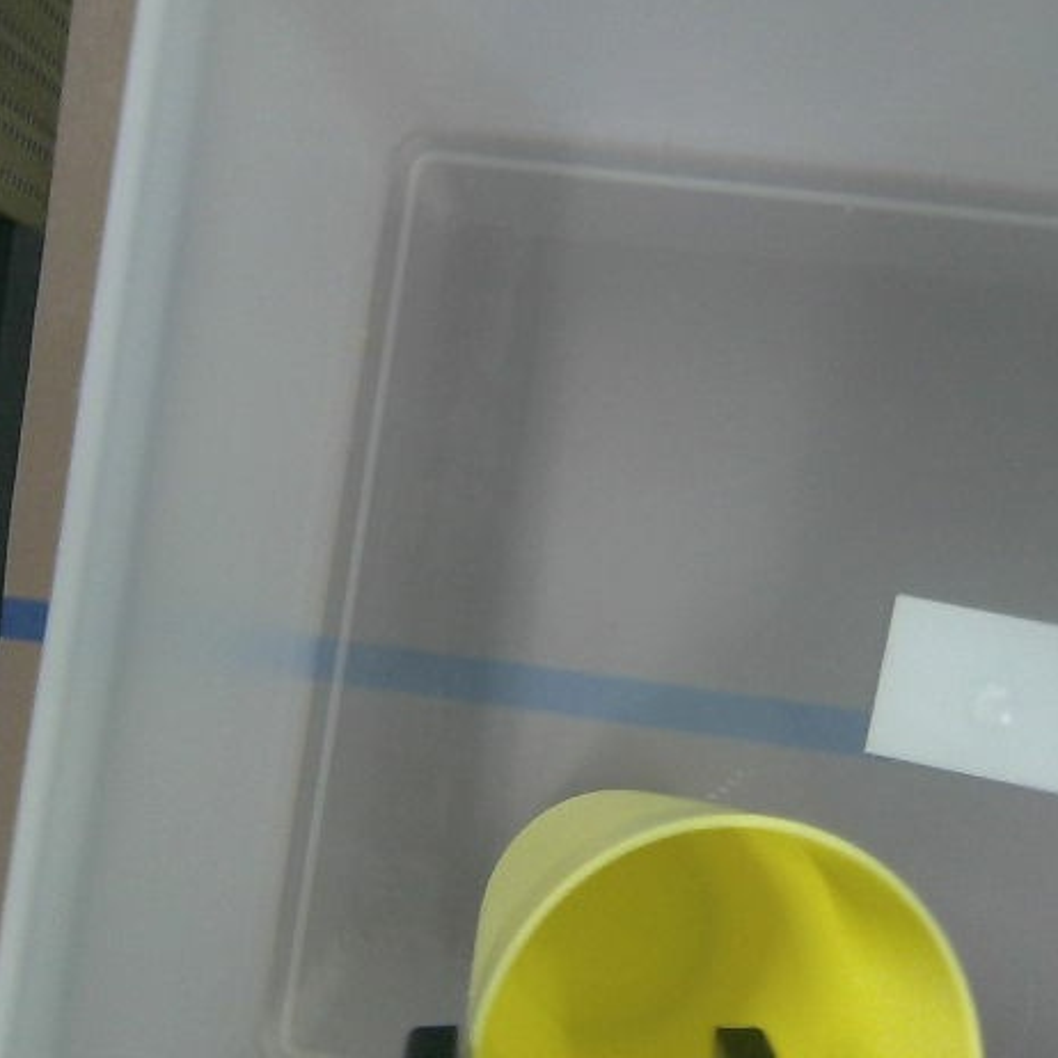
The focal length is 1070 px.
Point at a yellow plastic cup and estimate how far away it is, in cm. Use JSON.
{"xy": [727, 930], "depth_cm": 22.1}
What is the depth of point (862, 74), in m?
0.218
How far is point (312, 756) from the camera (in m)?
0.246
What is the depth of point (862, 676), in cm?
23.2
